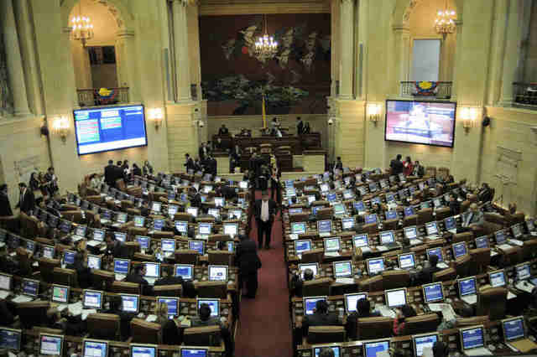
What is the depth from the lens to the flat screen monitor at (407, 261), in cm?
806.0
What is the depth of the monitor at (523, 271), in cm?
746.0
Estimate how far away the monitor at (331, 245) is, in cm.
897.1
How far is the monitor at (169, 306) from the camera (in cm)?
656.0
